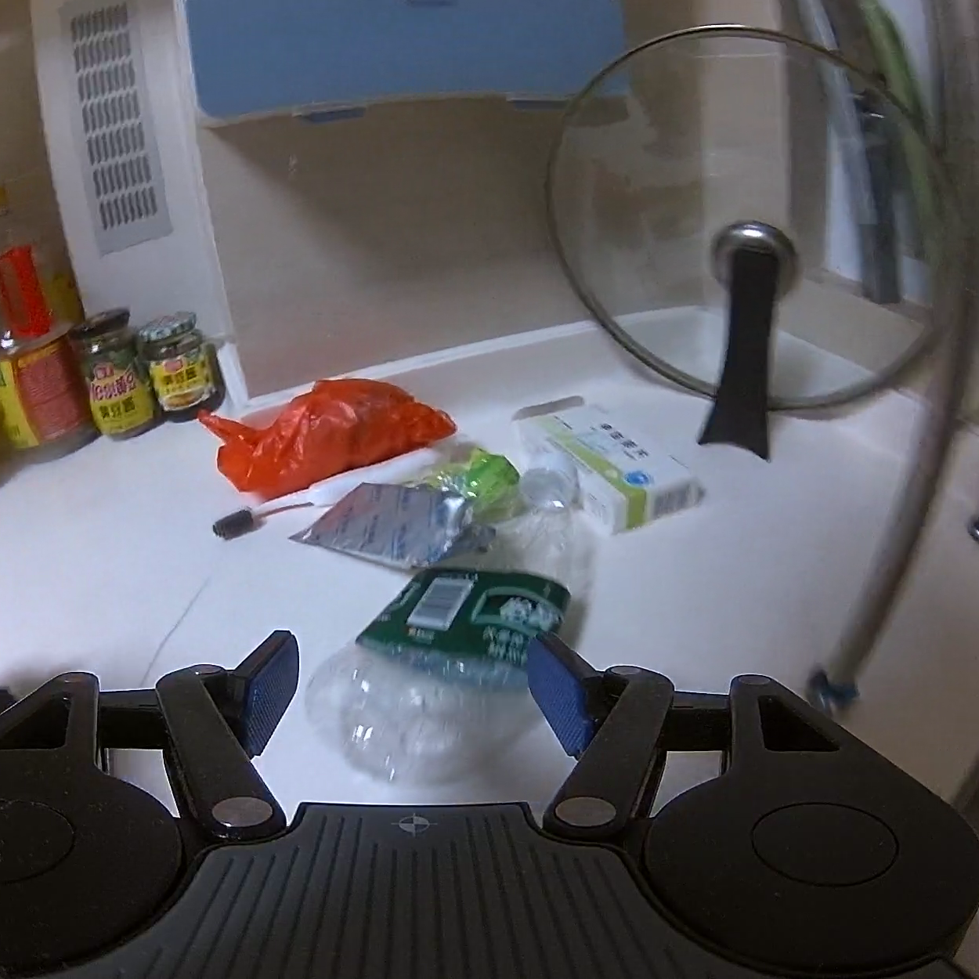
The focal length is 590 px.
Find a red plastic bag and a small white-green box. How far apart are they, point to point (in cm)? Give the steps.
Red plastic bag: pixel (329, 434), depth ≈ 38.9 cm
Small white-green box: pixel (609, 464), depth ≈ 35.9 cm
Difference across the image ≈ 18.3 cm
Depth difference = 38.9 − 35.9 = 3.0 cm
Straight-line distance = √(difference across the image² + depth difference²) = √(18.3² + 3.0²) = 18.5 cm
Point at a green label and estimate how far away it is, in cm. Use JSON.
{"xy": [455, 659], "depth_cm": 24.4}
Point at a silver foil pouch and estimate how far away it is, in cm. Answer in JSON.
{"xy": [388, 522], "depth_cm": 31.7}
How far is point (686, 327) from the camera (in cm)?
53.2
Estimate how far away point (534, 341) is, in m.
0.475
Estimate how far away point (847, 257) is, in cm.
38.2
